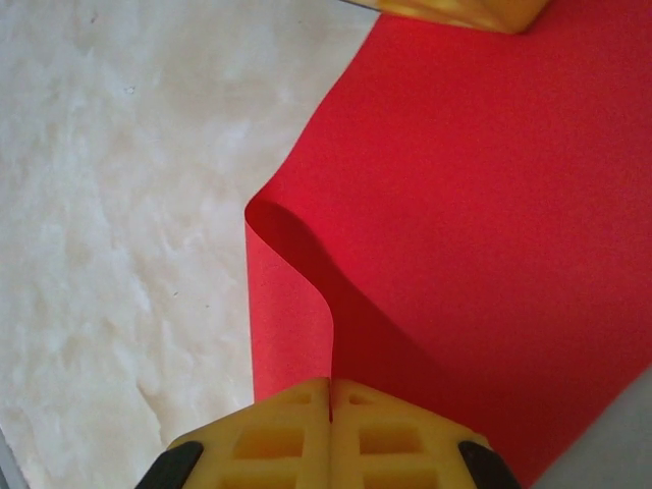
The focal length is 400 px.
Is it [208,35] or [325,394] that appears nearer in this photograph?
[325,394]

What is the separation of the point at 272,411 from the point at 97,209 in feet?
0.470

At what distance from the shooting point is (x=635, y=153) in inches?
3.05

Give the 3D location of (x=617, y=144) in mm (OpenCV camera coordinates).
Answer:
(58, -21, 79)

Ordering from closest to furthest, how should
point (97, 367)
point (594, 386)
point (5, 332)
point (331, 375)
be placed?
point (594, 386)
point (331, 375)
point (97, 367)
point (5, 332)

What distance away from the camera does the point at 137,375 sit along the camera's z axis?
0.149 metres

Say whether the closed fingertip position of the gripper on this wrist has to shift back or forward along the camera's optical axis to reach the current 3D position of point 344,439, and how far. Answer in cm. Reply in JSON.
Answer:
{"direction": "back", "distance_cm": 2.8}

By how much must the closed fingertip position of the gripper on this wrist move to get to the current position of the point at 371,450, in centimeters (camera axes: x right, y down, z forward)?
(0.8, 0.1, -2.1)

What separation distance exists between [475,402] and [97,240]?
0.528 feet

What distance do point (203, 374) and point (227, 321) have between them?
0.020 meters

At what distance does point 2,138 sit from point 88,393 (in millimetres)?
171

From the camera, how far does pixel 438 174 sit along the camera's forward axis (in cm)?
9.7

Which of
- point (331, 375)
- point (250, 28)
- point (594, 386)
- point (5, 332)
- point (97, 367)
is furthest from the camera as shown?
point (5, 332)

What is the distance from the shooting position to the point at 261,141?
0.428ft

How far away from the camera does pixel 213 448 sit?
6.3 centimetres

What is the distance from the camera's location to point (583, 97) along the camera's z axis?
8.3 centimetres

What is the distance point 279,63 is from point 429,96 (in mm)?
55

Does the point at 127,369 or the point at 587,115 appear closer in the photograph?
the point at 587,115

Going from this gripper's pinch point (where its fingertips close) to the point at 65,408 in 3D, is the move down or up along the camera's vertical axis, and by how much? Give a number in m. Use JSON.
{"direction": "down", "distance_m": 0.033}

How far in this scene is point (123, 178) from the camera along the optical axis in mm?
167

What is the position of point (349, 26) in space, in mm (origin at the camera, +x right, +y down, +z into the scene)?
(7, -65, 117)

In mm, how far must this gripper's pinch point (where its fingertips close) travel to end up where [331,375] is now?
12

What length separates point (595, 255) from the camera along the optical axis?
0.079 metres

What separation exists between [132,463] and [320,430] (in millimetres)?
115

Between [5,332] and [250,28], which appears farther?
[5,332]

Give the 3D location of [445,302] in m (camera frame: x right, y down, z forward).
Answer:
(0.028, 0.012, 0.094)

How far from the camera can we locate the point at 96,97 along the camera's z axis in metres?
0.185
